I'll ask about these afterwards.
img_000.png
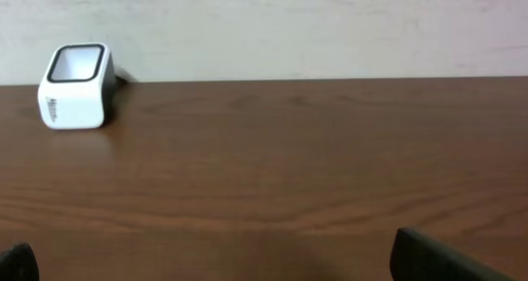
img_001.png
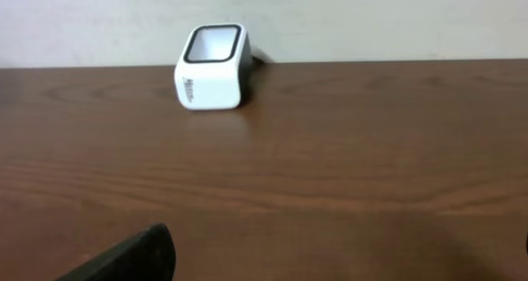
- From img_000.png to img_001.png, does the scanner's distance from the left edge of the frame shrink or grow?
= grow
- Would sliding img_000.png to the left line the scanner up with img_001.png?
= no
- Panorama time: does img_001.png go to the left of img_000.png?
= yes
